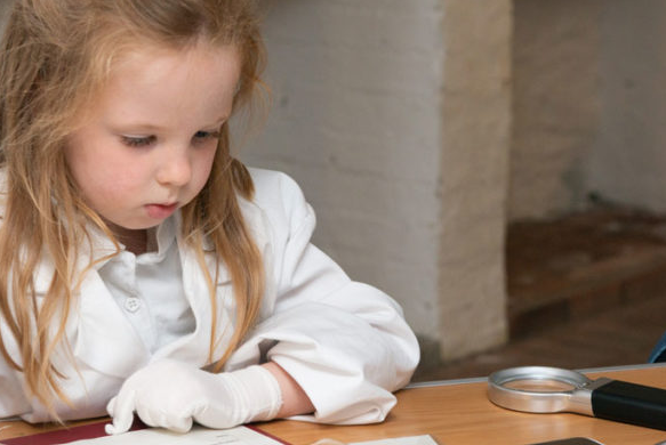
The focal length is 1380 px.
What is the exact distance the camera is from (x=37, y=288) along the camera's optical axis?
1.30 m

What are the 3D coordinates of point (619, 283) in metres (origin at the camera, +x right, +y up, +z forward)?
(0.86, -0.18, 4.17)

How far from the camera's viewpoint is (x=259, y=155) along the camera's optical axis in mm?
3890

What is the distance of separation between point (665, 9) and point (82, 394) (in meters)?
3.80

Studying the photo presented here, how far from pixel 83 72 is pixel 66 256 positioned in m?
0.18

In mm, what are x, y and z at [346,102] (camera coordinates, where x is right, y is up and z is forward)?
(36, 319, 3677)

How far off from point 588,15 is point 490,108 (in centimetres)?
135

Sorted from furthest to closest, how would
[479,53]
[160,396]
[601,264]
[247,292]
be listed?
[601,264]
[479,53]
[247,292]
[160,396]

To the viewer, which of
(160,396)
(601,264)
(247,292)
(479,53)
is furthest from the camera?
(601,264)

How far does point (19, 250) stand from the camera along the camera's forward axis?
1305 millimetres

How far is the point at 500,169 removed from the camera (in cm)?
375

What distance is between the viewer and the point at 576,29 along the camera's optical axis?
15.9 feet

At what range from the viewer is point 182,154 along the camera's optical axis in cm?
127

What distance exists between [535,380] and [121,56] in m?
0.50

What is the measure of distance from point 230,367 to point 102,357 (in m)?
0.14

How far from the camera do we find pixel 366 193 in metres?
3.69

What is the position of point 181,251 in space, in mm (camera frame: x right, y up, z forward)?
(-157, -30, 1426)

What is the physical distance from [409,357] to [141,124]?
0.37 m

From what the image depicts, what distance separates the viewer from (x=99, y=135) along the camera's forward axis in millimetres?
1290

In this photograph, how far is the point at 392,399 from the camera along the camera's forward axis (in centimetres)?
129

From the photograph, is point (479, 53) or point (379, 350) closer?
point (379, 350)

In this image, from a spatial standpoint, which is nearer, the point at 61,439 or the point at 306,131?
the point at 61,439

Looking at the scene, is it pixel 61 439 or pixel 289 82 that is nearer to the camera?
pixel 61 439
